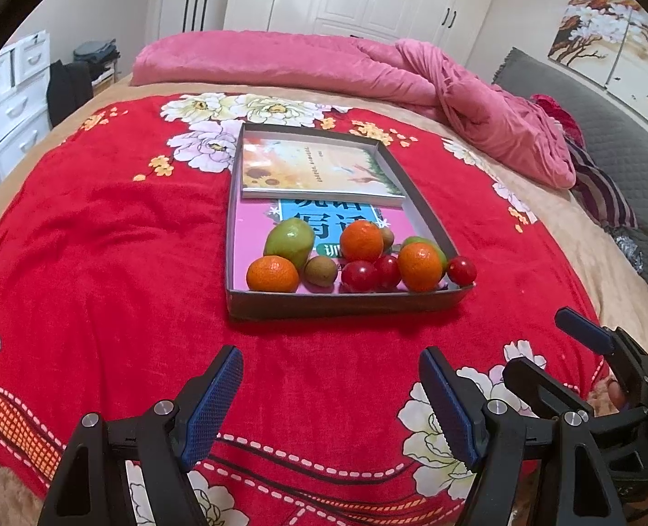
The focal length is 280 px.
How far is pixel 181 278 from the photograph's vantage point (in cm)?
21.9

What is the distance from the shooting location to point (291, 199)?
314 millimetres

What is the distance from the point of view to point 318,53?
2.180 feet

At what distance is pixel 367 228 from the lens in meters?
0.25

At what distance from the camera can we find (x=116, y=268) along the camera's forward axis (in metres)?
0.21

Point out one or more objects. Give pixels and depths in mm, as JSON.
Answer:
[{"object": "red bedspread", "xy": [110, 259], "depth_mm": 213}, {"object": "shallow box", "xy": [340, 307], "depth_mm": 220}]

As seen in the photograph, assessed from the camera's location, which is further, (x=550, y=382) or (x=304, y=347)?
(x=304, y=347)

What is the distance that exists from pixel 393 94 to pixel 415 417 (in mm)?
834

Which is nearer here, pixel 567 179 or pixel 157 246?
pixel 157 246

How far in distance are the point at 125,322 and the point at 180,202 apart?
145 mm

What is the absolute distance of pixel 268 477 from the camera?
14.1 centimetres

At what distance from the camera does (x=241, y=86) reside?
0.60 metres

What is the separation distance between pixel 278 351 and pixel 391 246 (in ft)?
0.54

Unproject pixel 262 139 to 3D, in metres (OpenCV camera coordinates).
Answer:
(-0.091, -0.183, 0.384)

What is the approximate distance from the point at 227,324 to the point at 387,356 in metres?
0.13

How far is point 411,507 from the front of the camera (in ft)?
0.48

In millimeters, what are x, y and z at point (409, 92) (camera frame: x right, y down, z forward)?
(255, -524, 723)
